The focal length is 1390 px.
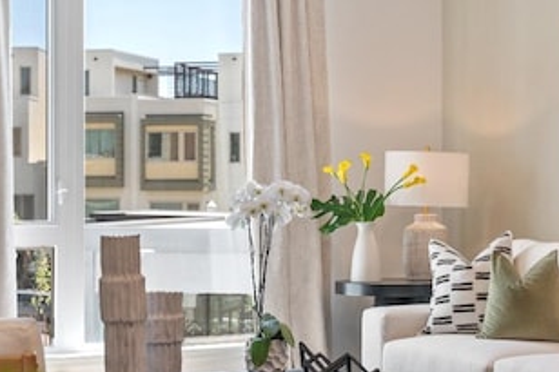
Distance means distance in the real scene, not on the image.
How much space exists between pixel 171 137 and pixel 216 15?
66cm

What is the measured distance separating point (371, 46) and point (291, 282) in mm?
1332

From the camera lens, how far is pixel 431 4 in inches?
292

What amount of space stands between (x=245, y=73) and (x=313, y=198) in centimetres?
71

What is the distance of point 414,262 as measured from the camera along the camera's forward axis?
6705 mm

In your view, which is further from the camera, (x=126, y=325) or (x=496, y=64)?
(x=496, y=64)

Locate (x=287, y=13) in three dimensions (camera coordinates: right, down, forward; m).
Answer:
(0.04, -0.85, 6.91)

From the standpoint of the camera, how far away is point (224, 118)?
22.8ft

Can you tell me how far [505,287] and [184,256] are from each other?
177cm

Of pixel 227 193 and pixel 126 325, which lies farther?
pixel 227 193

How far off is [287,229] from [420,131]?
1.01 metres

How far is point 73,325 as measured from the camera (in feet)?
21.6

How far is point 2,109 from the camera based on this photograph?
20.5ft

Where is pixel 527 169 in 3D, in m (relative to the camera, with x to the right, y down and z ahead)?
(1.22, -0.08, 6.80)

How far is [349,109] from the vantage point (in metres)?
7.18

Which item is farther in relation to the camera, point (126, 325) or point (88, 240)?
point (88, 240)

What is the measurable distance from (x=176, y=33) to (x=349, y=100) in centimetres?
96

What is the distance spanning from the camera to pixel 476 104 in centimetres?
717

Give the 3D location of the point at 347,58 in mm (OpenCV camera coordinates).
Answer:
(353, -658, 7197)

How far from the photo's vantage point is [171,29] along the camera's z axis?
686 centimetres

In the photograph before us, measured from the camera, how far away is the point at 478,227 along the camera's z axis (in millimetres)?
7158
